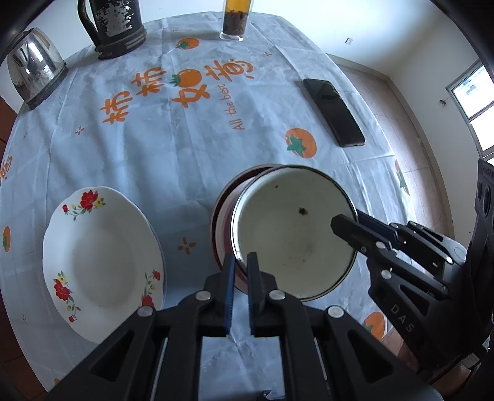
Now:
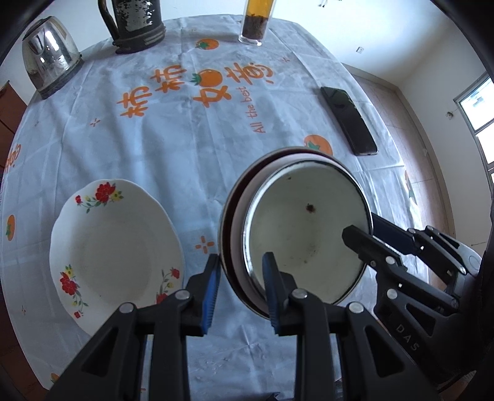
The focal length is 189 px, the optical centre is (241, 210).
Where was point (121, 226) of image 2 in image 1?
[106, 232]
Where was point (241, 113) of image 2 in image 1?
[221, 111]
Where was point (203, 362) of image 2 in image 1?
hidden
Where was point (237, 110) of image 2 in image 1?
[216, 108]
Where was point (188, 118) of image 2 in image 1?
[167, 120]
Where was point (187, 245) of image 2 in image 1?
[169, 247]
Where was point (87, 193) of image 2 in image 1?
[73, 202]
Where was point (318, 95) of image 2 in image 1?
[301, 87]
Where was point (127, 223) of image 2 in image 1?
[112, 229]
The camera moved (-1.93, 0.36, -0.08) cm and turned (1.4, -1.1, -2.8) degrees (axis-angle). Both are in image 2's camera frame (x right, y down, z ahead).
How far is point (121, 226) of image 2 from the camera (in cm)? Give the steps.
Match in image 1: (106, 232)
Lens distortion: too large to triangulate
Estimated depth ≈ 17.9 cm
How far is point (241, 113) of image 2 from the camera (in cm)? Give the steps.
Match in image 1: (221, 111)
Lens distortion: too large to triangulate
Estimated depth ≈ 25.6 cm
